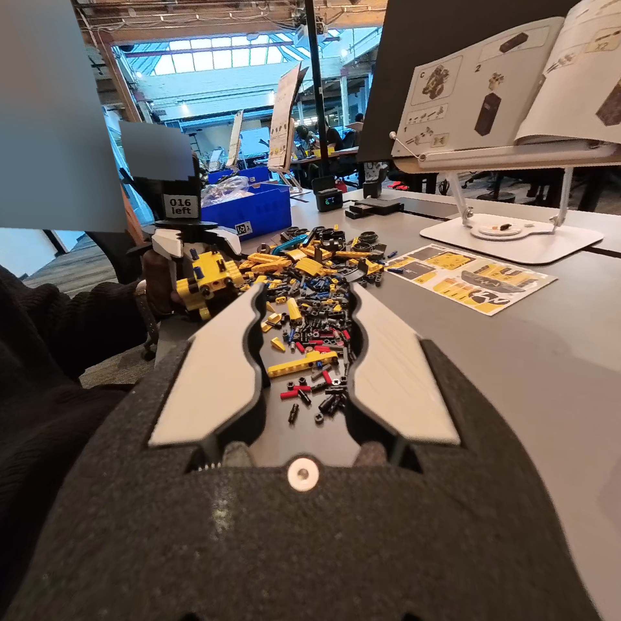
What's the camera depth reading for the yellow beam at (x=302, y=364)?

254 millimetres.

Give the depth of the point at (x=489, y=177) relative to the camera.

3671 millimetres.

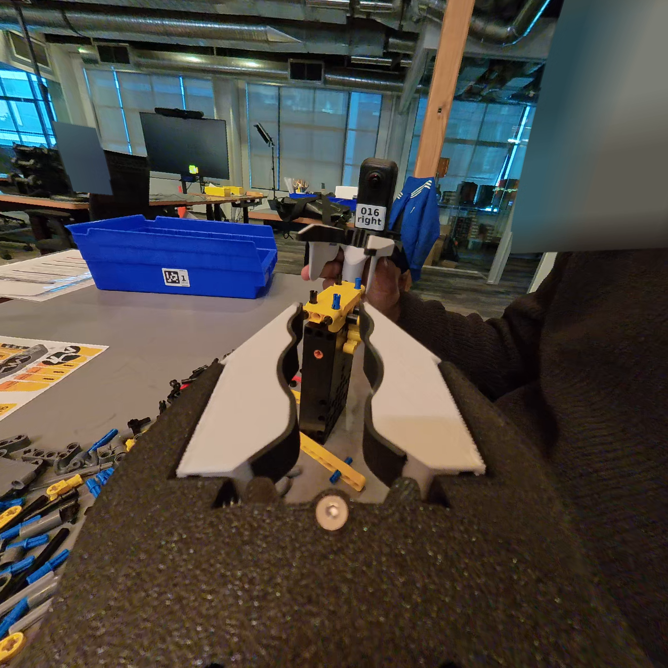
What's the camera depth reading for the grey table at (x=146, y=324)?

386 millimetres.

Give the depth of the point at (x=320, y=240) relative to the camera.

280 millimetres.

